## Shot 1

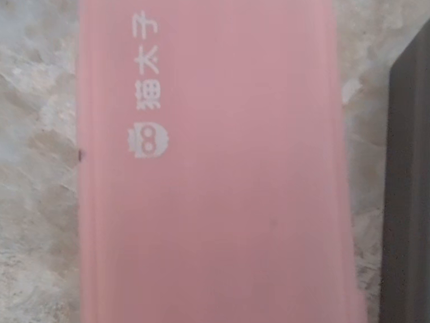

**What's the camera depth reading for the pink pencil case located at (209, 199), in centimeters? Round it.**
The z-distance from the camera to the pink pencil case located at (209, 199) is 10 cm.

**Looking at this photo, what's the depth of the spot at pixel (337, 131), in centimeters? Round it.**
The camera depth at the spot at pixel (337, 131) is 11 cm.

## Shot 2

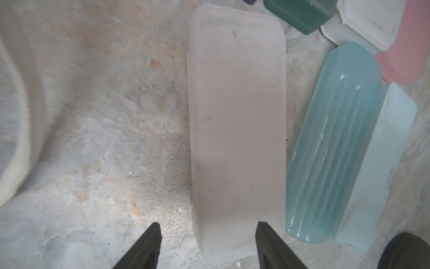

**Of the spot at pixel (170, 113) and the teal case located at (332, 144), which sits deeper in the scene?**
Out of the spot at pixel (170, 113) and the teal case located at (332, 144), the one further from the camera is the teal case located at (332, 144).

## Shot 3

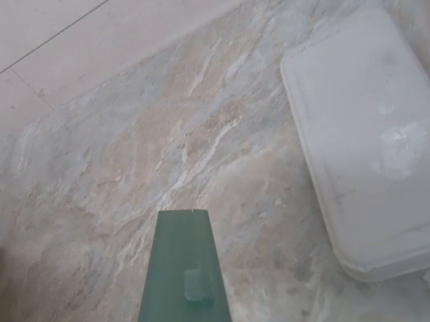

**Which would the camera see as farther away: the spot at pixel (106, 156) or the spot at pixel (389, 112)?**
Ranking the spot at pixel (106, 156) and the spot at pixel (389, 112) by depth, the farther comes out as the spot at pixel (106, 156).

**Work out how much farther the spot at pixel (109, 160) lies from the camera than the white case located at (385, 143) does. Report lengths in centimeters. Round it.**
Subtracting the depth of the white case located at (385, 143) from that of the spot at pixel (109, 160) gives 18 cm.

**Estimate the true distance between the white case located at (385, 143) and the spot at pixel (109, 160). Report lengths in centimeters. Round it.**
A string stretched from the white case located at (385, 143) to the spot at pixel (109, 160) would measure 30 cm.

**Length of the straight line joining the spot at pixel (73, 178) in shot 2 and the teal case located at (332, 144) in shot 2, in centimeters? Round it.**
The spot at pixel (73, 178) in shot 2 and the teal case located at (332, 144) in shot 2 are 26 cm apart.

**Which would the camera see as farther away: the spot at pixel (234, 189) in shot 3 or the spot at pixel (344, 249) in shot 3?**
Between the spot at pixel (234, 189) in shot 3 and the spot at pixel (344, 249) in shot 3, the object deeper in the scene is the spot at pixel (234, 189) in shot 3.

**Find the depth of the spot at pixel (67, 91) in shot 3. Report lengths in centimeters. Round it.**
The camera sees the spot at pixel (67, 91) in shot 3 at a depth of 55 cm.

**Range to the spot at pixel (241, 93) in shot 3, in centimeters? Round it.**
The camera depth at the spot at pixel (241, 93) in shot 3 is 41 cm.

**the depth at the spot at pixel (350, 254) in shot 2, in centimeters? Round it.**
The camera depth at the spot at pixel (350, 254) in shot 2 is 22 cm.

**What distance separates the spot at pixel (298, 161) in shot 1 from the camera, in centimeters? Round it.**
The spot at pixel (298, 161) in shot 1 appears at a camera distance of 11 cm.

